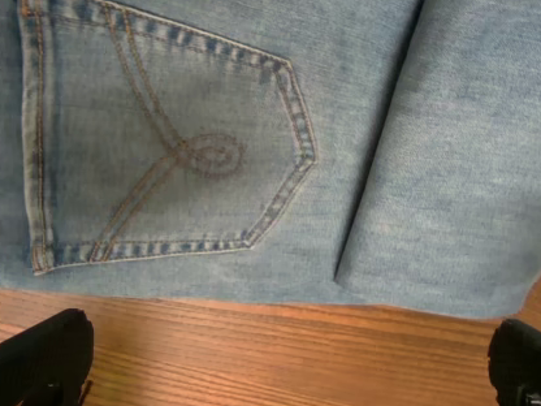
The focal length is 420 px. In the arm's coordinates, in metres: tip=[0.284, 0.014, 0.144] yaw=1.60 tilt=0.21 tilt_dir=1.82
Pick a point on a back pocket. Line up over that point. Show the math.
Back pocket: pixel (169, 148)
Spot straight below the gripper: (239, 142)
Offset right in the image ≈ -0.035 m
Offset up in the image ≈ -0.001 m
Image right, in the arm's axes = (cos(yaw), sin(yaw)) = (cos(1.60), sin(1.60)) = (-0.029, 1.000)
Image up, in the arm's axes = (-sin(yaw), cos(yaw)) = (-1.000, -0.029)
Move = offset right * image right + offset up * image up = -0.035 * (-0.029, 1.000) + (-0.001) * (-1.000, -0.029) = (0.002, -0.035) m
Target = tip + move = (0.284, 0.014) + (0.002, -0.035) = (0.286, -0.021) m
Length of the move = sqrt(0.002^2 + (-0.035)^2) = 0.035 m
Lined up already (within 0.02 m)? 0.035 >= 0.02, so no
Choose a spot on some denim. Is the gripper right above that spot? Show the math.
Denim: pixel (299, 125)
Spot straight below the gripper: (239, 142)
Offset right in the image ≈ 0.034 m
Offset up in the image ≈ 0.006 m
Image right, in the arm's axes = (cos(yaw), sin(yaw)) = (cos(1.60), sin(1.60)) = (-0.029, 1.000)
Image up, in the arm's axes = (-sin(yaw), cos(yaw)) = (-1.000, -0.029)
Move = offset right * image right + offset up * image up = 0.034 * (-0.029, 1.000) + 0.006 * (-1.000, -0.029) = (-0.007, 0.034) m
Target = tip + move = (0.284, 0.014) + (-0.007, 0.034) = (0.277, 0.048) m
Length of the move = sqrt((-0.007)^2 + 0.034^2) = 0.035 m
Lined up (within 0.02 m)? 0.035 >= 0.02, so no
